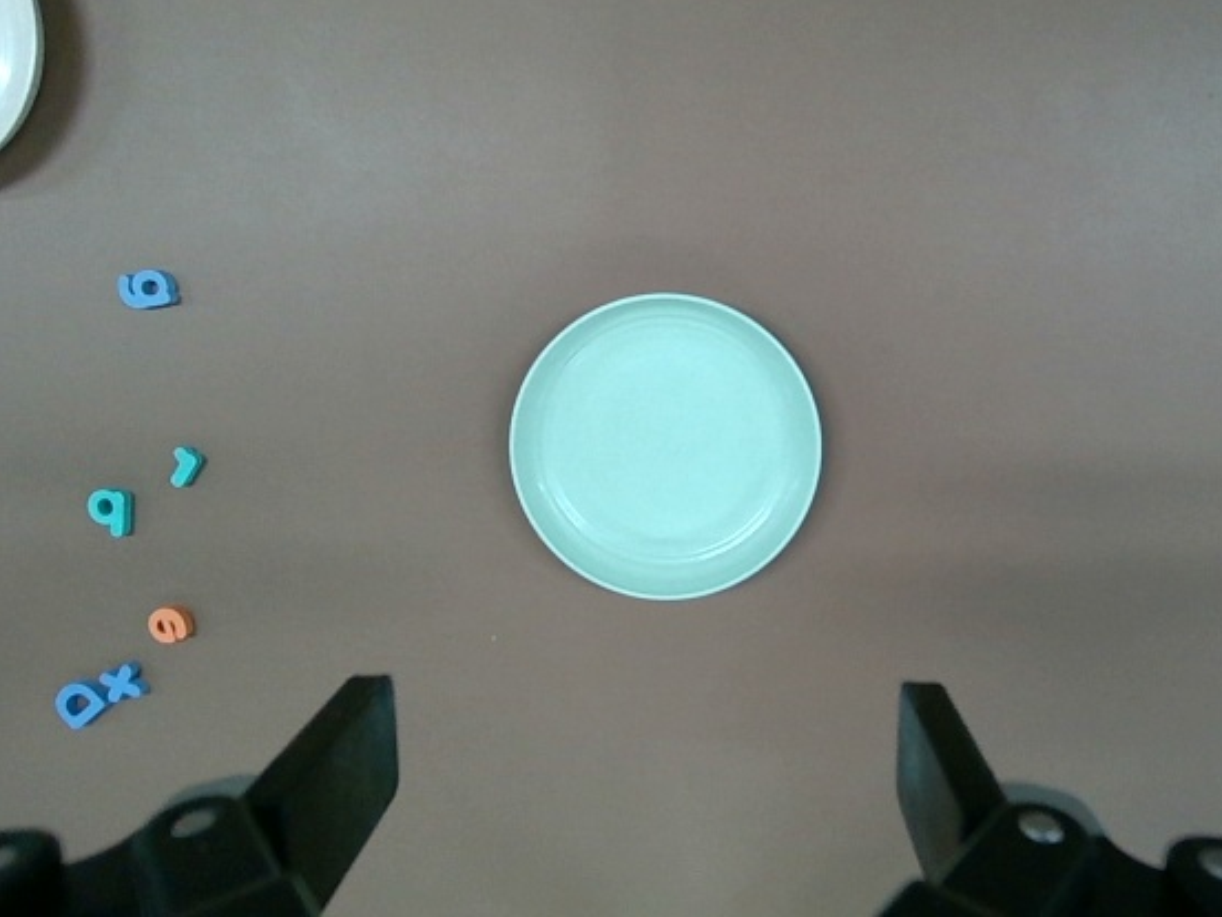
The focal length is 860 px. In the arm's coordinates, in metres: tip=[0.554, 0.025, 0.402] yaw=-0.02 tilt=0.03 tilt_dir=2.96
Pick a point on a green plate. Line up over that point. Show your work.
Green plate: pixel (665, 428)
Going straight down, the gripper lands at: (708, 412)
Error right in the image ~ -0.028 m
Error up in the image ~ -0.012 m
Image right, in the arm's axes = (cos(yaw), sin(yaw)) = (cos(-0.02), sin(-0.02)) = (1.000, -0.020)
Image up, in the arm's axes = (-sin(yaw), cos(yaw)) = (0.020, 1.000)
Move = error right * image right + error up * image up = -0.028 * (1.000, -0.020) + (-0.012) * (0.020, 1.000) = (-0.028, -0.011) m
Goal = tip + move = (0.554, 0.025) + (-0.028, -0.011) = (0.526, 0.014) m
Length of the move = sqrt((-0.028)**2 + (-0.011)**2) = 0.030 m
Already lined up (within 0.02 m)? 0.030 >= 0.02, so no
